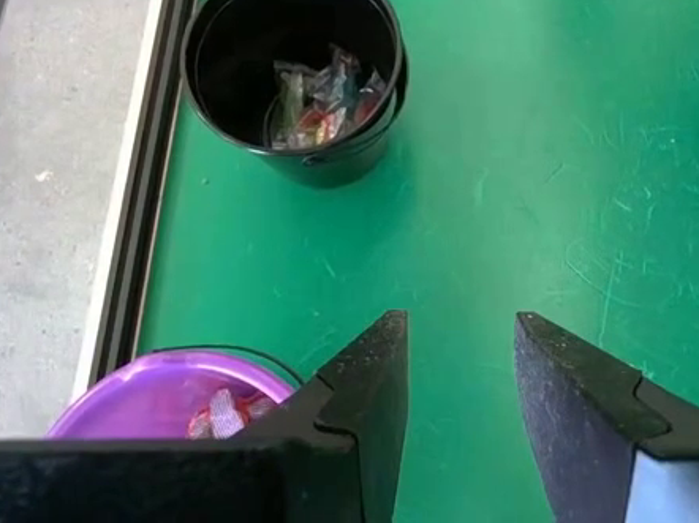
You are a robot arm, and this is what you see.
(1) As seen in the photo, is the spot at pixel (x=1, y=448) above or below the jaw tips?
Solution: below
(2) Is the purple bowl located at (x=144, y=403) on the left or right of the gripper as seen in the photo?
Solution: left
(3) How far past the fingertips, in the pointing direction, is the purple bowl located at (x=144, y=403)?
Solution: 5.9 inches
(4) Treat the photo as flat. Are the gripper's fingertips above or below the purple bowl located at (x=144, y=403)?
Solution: above
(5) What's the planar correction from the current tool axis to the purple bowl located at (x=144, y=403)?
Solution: left 6.7 inches, down 5.3 inches
